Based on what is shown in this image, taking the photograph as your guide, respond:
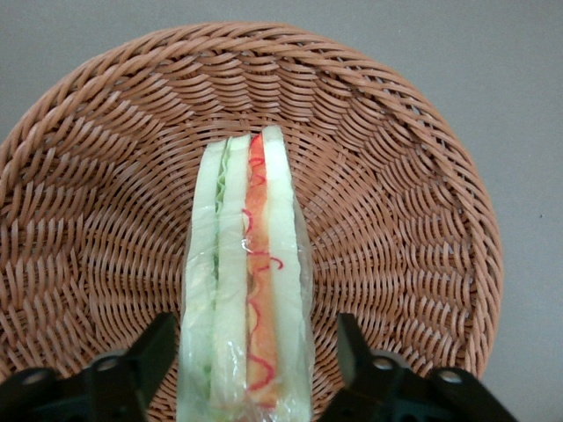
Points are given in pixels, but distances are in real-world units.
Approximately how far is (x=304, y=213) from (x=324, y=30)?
0.120 meters

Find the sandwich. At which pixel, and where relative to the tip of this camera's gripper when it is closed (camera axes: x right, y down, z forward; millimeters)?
[250, 281], offset (-1, -26, -26)

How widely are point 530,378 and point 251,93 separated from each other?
0.974ft

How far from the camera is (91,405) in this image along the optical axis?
0.088m

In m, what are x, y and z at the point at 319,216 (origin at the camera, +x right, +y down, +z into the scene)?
(0.023, 0.001, 0.222)

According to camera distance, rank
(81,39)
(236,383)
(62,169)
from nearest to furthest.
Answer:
(236,383) → (62,169) → (81,39)

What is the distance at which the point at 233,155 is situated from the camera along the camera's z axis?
0.588ft

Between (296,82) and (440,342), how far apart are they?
17.6 centimetres

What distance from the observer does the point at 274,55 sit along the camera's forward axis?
17.2 cm

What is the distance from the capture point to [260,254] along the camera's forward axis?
5.64 inches

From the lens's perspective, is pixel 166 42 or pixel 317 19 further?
pixel 317 19

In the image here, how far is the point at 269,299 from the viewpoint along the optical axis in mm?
133

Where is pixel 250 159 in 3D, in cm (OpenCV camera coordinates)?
(-1.7, -2.9, 17.4)

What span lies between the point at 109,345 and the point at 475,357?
0.764 feet

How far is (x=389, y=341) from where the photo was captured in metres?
0.236

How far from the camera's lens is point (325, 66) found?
0.168 meters

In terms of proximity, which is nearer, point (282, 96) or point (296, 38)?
point (296, 38)

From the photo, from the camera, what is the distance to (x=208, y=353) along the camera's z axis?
124 millimetres
